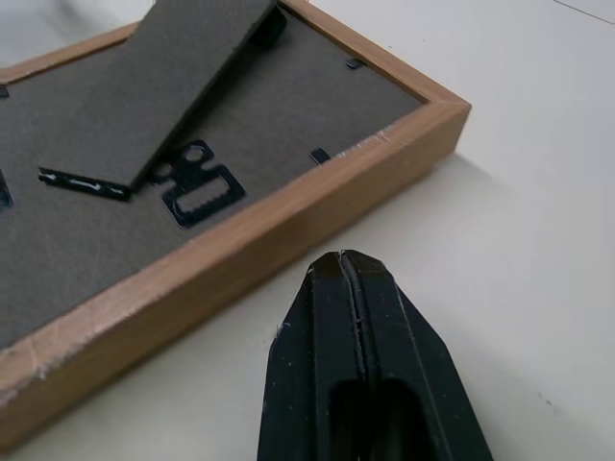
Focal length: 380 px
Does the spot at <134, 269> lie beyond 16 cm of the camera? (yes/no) no
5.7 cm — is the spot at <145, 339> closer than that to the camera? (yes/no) no
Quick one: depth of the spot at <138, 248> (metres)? 0.103
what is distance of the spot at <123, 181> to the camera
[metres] 0.117
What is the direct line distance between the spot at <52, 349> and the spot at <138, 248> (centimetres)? 3.2
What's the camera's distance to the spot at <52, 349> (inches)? 3.2
